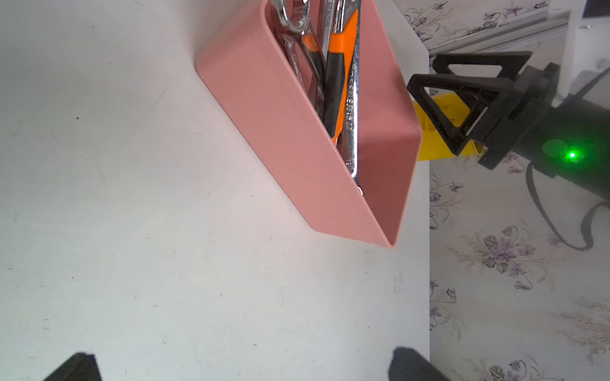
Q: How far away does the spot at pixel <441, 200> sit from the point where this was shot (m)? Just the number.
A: 0.785
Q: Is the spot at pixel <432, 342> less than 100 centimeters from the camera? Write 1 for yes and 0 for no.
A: 1
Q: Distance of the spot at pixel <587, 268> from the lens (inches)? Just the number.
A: 25.2
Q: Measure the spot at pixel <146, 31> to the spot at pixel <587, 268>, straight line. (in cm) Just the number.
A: 77.2
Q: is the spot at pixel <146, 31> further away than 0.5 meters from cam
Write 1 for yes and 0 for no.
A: 0
